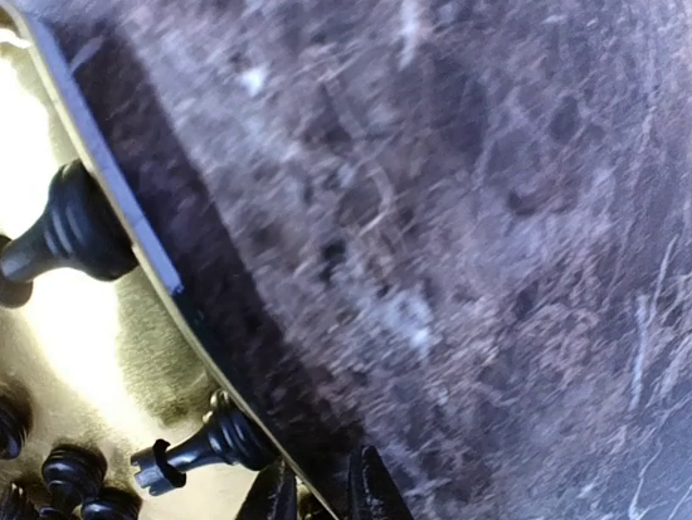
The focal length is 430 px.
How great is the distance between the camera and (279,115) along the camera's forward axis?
68 millimetres

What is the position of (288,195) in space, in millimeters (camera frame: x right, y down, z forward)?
(-10, -11, 74)

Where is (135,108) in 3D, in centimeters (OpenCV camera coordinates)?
(-3.5, -2.5, 6.4)

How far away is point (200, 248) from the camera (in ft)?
0.245

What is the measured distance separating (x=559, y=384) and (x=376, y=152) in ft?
0.264

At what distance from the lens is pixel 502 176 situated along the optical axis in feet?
0.262

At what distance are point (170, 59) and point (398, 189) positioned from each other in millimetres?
46

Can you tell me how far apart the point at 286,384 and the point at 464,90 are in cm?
6.8

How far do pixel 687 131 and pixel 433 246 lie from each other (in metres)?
0.079

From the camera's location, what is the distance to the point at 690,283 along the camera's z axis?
0.104m

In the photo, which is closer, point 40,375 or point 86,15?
point 86,15

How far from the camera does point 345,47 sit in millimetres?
66

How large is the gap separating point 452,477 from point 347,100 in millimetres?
102

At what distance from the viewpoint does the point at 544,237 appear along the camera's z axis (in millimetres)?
87

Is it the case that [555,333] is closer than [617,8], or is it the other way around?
[617,8]

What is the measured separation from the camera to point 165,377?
81 millimetres

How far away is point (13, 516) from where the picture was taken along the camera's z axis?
79 millimetres

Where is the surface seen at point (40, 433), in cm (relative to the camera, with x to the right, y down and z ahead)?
(-7.7, 4.6, 8.5)

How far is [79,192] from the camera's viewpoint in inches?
2.27

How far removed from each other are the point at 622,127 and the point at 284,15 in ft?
0.249

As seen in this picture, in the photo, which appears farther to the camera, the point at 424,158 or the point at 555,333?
the point at 555,333
